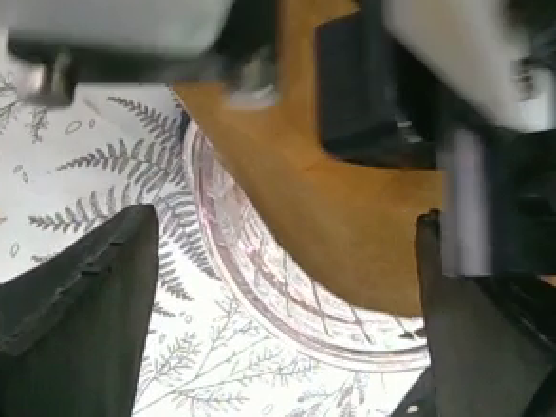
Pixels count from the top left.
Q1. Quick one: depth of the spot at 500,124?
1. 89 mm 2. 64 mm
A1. 1

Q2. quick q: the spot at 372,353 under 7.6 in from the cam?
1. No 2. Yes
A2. 1

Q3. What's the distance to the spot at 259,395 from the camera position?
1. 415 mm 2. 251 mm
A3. 1

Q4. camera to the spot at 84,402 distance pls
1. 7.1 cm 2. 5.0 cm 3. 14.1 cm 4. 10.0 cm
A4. 4

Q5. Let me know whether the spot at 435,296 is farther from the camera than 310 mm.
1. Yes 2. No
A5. 2

